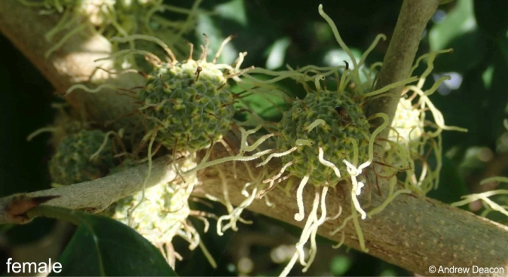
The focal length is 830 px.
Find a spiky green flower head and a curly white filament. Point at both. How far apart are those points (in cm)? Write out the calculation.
Spiky green flower head: pixel (159, 212), depth ≈ 11.0 cm
Curly white filament: pixel (301, 199), depth ≈ 9.7 cm
Difference across the image ≈ 1.8 cm
Depth difference = 11.0 - 9.7 = 1.3 cm
Total distance = √(difference across the image² + depth difference²) = √(1.8² + 1.3²) = 2.2 cm
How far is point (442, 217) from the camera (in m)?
0.10
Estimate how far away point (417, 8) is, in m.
0.10
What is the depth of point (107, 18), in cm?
13.0
